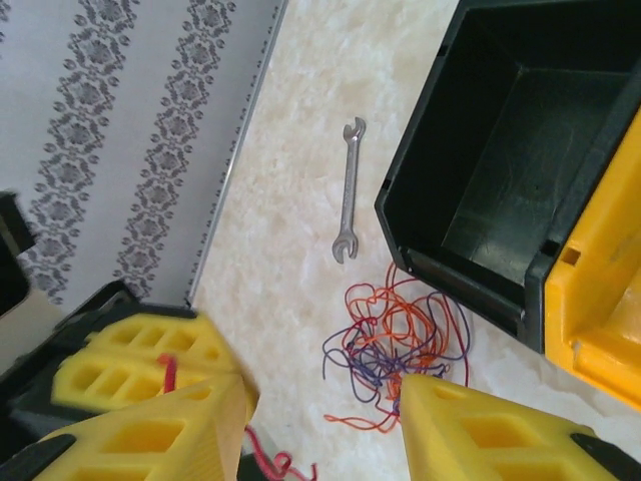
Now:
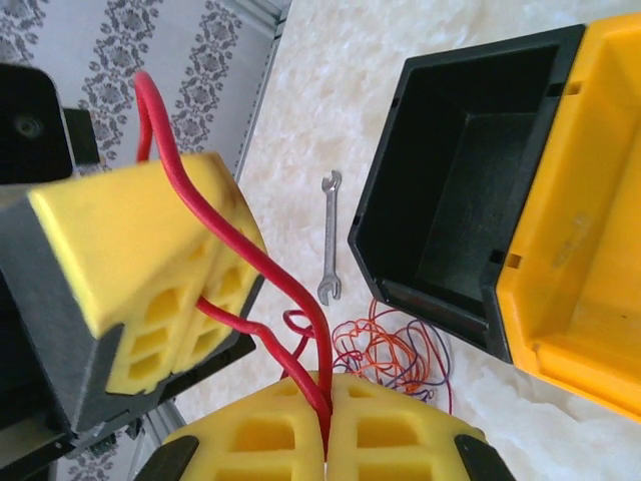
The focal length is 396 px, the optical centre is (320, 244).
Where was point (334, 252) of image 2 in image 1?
[352, 207]
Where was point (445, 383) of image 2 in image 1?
[462, 358]
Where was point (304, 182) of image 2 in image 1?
[324, 127]
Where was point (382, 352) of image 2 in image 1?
[398, 321]
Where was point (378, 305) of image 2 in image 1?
[398, 271]
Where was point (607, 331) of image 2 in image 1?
out of view
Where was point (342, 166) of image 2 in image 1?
[366, 114]
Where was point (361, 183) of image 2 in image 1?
[389, 137]
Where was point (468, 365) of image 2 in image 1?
[489, 343]
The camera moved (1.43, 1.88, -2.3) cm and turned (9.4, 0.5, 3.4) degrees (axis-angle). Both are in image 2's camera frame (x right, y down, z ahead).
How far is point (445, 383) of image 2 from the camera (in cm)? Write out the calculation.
Match in image 1: (462, 358)
Lens distortion: small
With the camera's turn undone = (462, 358) rotated by (-9.4, -0.5, -3.4) degrees = (476, 423)
Parallax in y = 423 - 383 = 40 px
Pixels from centre = 423 - 244 = 179 px
Depth = (focal length * move down - pixels from centre * move ahead) / parallax = (396 * 1.88 - 179 * (-2.3)) / 40 = (744.48 - (-411.7)) / 40 = 1156.18 / 40 = 28.9 cm
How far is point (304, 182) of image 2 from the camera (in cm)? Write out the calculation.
Match in image 1: (324, 127)
Lens distortion: small
With the camera's turn undone = (324, 127) rotated by (-9.4, -0.5, -3.4) degrees = (316, 195)
Parallax in y = 195 - 182 = 13 px
Pixels from centre = 195 - 244 = -49 px
Depth = (focal length * move down - pixels from centre * move ahead) / parallax = (396 * 1.88 - (-49) * (-2.3)) / 13 = (744.48 - 112.7) / 13 = 631.78 / 13 = 48.6 cm
